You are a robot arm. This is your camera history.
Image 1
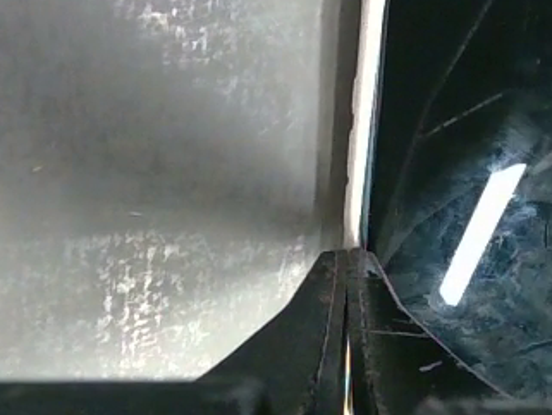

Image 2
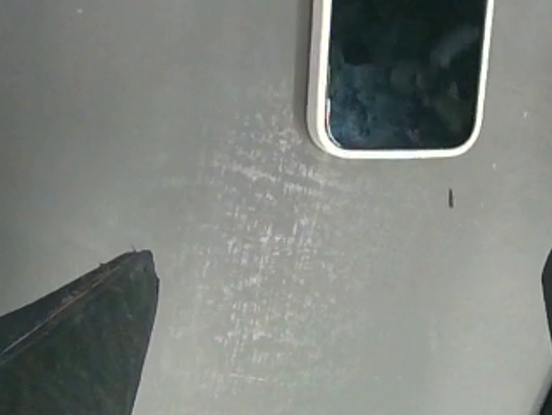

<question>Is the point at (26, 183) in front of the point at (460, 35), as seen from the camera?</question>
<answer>yes</answer>
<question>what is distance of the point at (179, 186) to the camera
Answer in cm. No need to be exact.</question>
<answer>24</answer>
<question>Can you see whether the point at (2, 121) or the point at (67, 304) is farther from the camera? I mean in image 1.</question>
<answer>point at (67, 304)</answer>
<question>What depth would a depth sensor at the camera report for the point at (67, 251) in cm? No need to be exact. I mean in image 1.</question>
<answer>12</answer>
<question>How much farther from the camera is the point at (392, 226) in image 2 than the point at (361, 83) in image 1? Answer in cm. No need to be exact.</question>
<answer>16</answer>
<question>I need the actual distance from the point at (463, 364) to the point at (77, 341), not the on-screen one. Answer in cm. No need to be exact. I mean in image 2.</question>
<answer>24</answer>
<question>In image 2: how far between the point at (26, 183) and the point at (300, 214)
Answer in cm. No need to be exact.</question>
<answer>10</answer>
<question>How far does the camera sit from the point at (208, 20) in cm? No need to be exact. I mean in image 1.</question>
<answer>10</answer>
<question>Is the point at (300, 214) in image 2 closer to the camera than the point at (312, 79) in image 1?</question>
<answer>no</answer>
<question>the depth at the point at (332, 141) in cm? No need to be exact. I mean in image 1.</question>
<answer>14</answer>
